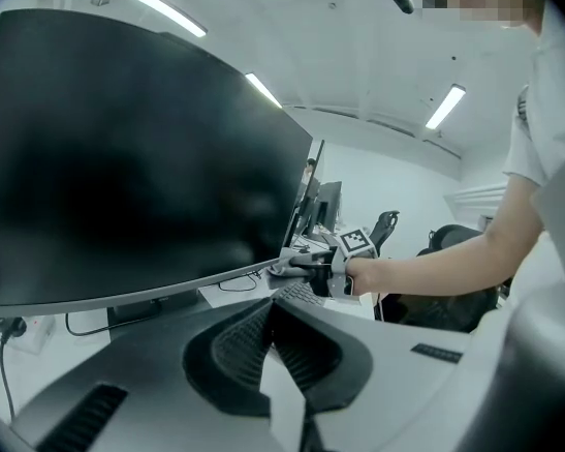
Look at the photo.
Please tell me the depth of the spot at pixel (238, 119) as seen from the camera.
The distance from the camera to the spot at pixel (238, 119) is 18.6 centimeters.
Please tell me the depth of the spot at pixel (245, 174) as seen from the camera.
The distance from the camera to the spot at pixel (245, 174) is 23.2 centimeters.
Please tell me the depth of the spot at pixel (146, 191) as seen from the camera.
The distance from the camera to the spot at pixel (146, 191) is 13.2 centimeters.
